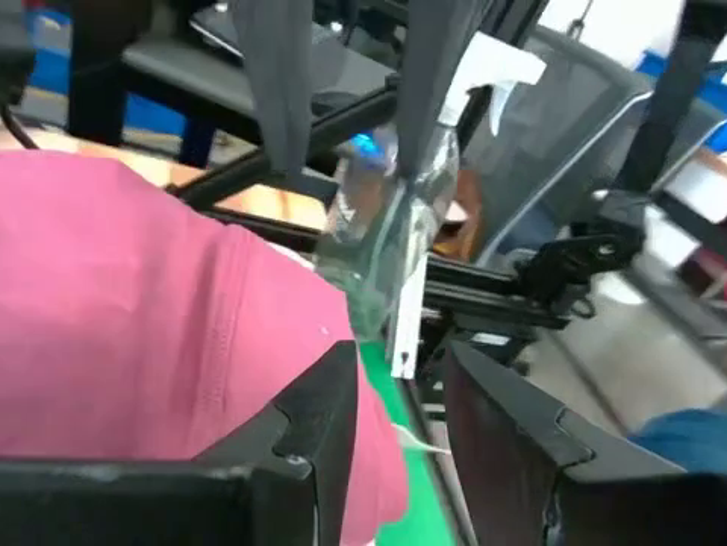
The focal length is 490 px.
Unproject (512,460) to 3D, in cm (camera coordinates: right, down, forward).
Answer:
(2.1, 2.7, 7.0)

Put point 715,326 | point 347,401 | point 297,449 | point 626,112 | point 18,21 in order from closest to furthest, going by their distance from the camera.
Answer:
1. point 297,449
2. point 347,401
3. point 18,21
4. point 626,112
5. point 715,326

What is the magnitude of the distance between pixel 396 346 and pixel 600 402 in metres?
1.99

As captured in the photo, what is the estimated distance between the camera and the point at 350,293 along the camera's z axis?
44.5 cm

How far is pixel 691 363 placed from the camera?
2073 millimetres

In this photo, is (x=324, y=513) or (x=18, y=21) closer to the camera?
(x=324, y=513)

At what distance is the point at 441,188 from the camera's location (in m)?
0.38

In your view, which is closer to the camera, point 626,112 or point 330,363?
point 330,363

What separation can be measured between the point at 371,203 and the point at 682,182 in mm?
2490

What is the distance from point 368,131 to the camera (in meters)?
0.39

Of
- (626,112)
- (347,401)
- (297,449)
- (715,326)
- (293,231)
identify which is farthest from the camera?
(715,326)

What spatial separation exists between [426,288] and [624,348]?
7.572 ft

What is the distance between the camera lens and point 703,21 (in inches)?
18.51

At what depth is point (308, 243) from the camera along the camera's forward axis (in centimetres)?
49.2

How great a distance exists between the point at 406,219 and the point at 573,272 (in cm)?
25.6

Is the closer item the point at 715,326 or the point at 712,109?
the point at 712,109

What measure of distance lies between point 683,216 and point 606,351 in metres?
0.73

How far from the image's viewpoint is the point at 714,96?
1663 mm

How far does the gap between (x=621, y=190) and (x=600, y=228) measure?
0.04 metres

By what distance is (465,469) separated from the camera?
0.09 metres

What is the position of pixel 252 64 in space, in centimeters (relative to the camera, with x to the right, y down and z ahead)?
(-2.8, -5.2, 12.1)

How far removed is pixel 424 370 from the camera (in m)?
0.58

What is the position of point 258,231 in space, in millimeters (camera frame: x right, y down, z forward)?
(-104, -41, 480)
